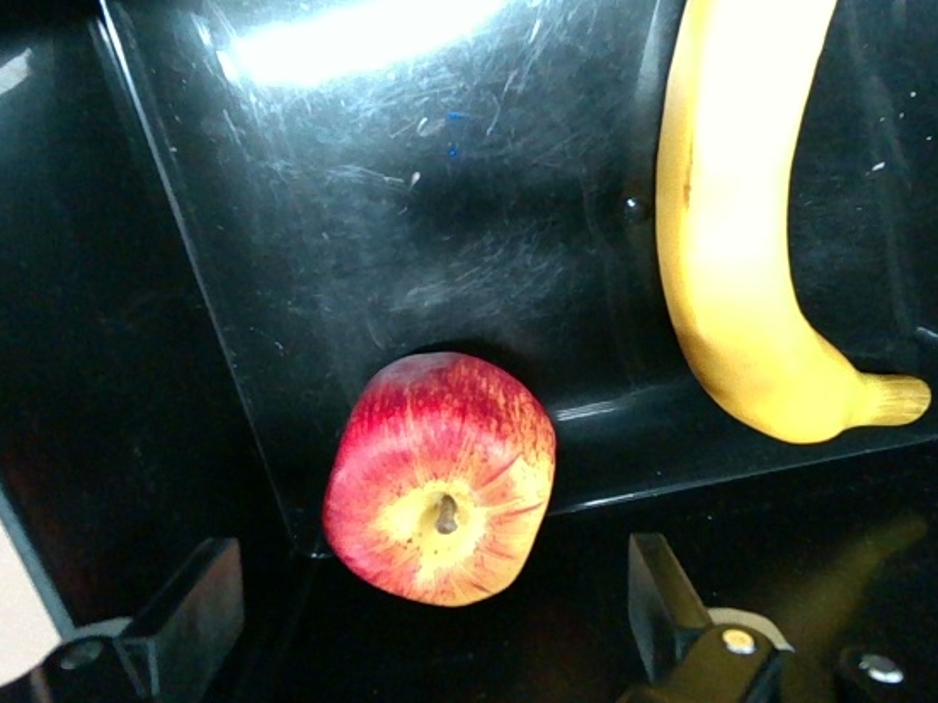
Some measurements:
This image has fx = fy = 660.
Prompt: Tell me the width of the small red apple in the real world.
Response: About 60 millimeters

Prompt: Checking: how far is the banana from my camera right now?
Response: About 184 millimeters

